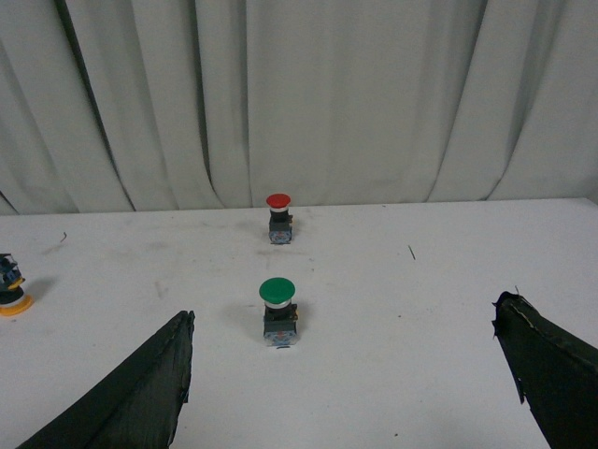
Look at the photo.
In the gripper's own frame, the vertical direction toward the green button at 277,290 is down.
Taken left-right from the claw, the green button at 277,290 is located 3 centimeters left.
